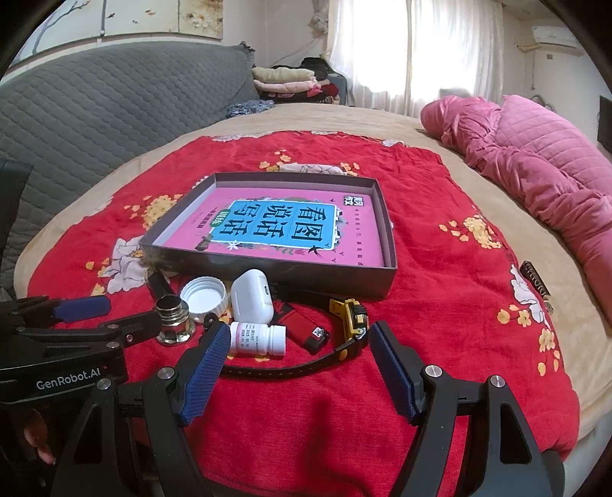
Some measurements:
Depth check: is the point at (383, 92) in front of the point at (180, 91) from the camera's point of view? Yes or no?
No
If you measured from the camera, how much farther would the point at (215, 394) be than the point at (284, 461)?
3.5 cm
What's the camera's distance to the point at (228, 82)?
117.7 cm
What's the range from the camera to the point at (436, 184)?
43.8 cm
Estimate how far from the lens the point at (158, 93) is.
70.6 cm
How long would a straight line from the point at (158, 93) to the point at (228, 82) be?
66.5 cm
What distance is there between the point at (215, 394) and the point at (284, 461)?
7.4 cm
